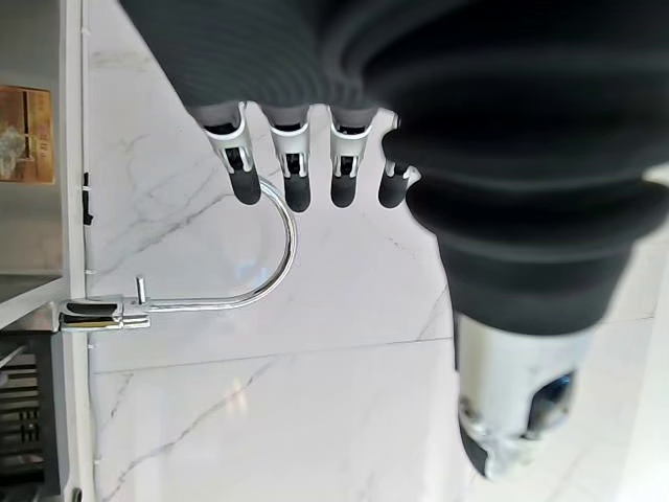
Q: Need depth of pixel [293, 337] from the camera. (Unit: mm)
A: ~669 mm.
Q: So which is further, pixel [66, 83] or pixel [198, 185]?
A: Pixel [198, 185].
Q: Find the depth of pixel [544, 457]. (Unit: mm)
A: ~1057 mm.
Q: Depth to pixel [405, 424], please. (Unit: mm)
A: ~829 mm.
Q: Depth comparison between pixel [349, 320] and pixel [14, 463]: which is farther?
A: Pixel [349, 320].
